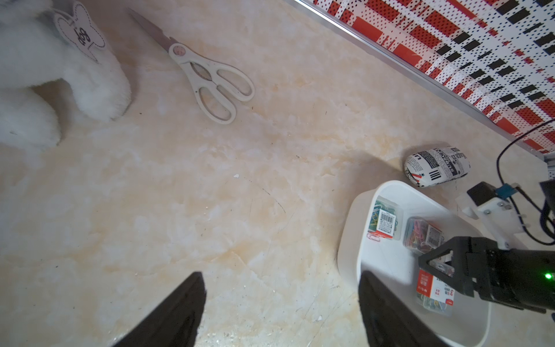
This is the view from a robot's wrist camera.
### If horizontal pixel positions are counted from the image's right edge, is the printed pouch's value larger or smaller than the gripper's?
smaller

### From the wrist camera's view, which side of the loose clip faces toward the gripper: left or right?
left

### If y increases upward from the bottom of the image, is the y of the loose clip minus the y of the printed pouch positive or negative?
negative

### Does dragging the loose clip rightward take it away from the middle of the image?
yes

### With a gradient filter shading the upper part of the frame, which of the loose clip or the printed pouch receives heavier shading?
the printed pouch

